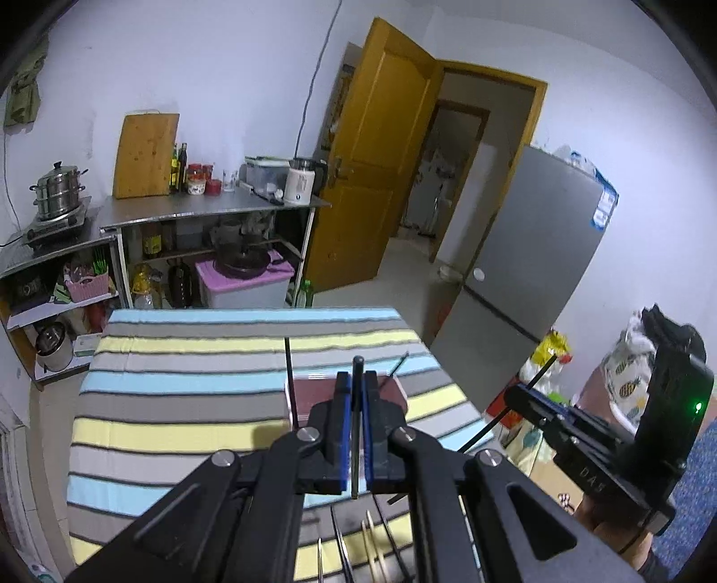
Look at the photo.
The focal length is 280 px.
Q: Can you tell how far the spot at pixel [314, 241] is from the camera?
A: about 170 centimeters
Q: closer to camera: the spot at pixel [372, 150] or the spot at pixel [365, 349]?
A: the spot at pixel [365, 349]
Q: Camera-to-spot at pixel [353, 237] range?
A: about 195 centimeters
